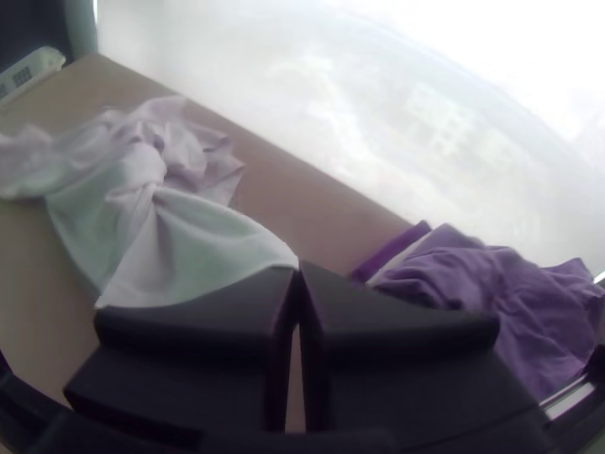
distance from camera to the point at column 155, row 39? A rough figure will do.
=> 689 millimetres
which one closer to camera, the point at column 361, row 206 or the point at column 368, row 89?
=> the point at column 361, row 206
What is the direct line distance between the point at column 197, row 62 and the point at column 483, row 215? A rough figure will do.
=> 846 millimetres
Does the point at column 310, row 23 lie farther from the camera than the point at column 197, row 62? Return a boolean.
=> false
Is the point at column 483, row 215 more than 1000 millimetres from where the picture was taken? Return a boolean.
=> false
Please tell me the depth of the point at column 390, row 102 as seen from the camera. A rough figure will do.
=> 531 millimetres
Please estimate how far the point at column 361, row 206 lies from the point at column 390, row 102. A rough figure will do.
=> 250 millimetres
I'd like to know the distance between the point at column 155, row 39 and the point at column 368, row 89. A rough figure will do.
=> 701 millimetres
